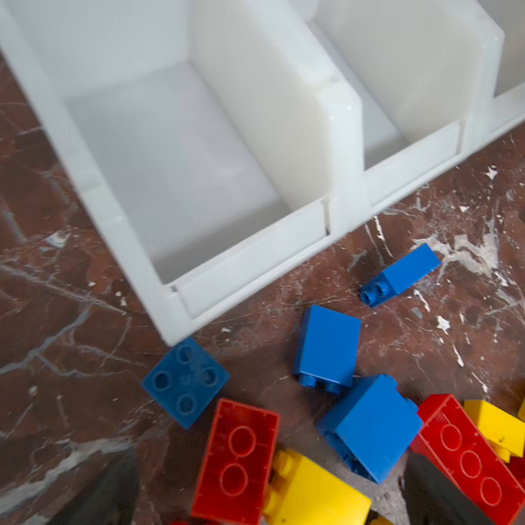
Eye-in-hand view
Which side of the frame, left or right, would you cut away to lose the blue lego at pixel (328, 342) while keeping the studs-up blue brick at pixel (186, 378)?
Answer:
right
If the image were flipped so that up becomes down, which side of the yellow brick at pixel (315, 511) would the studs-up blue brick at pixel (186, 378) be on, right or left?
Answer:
left
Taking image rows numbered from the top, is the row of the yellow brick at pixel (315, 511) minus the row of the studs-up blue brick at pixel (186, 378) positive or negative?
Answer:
positive
